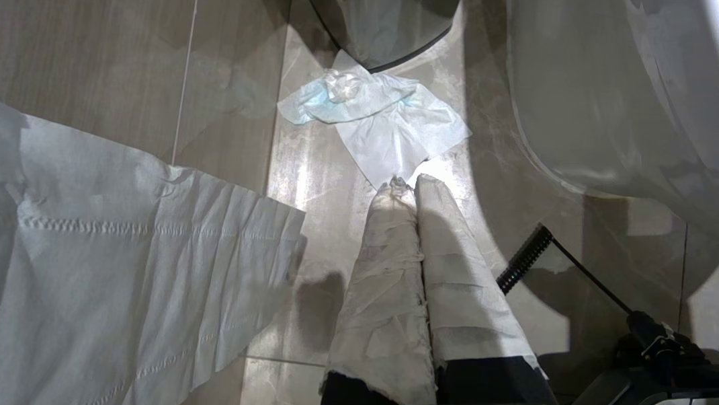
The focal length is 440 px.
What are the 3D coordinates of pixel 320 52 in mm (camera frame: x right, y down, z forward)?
(-63, -229, 658)

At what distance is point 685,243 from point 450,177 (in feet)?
1.164

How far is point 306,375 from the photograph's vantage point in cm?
60.2

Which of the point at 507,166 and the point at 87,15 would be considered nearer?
the point at 87,15

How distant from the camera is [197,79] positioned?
0.397m

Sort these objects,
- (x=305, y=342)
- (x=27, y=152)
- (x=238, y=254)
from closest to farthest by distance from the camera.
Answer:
(x=27, y=152), (x=238, y=254), (x=305, y=342)

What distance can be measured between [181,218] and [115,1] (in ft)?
0.632

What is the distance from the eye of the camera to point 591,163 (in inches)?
21.28

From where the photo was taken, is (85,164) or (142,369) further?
(142,369)

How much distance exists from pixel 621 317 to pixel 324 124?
0.512 metres

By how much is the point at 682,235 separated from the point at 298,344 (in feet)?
1.902

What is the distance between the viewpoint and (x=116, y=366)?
0.142m

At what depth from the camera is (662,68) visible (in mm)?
267

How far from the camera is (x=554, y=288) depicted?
0.599 m

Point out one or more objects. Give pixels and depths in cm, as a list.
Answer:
- larger paper sheet (107, 270): 13.0 cm
- crumpled tissue (377, 112): 63.4 cm

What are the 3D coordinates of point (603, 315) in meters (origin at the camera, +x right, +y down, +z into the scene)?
(0.346, 0.162, 0.589)

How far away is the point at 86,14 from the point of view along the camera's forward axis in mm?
252

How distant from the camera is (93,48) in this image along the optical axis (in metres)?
0.260
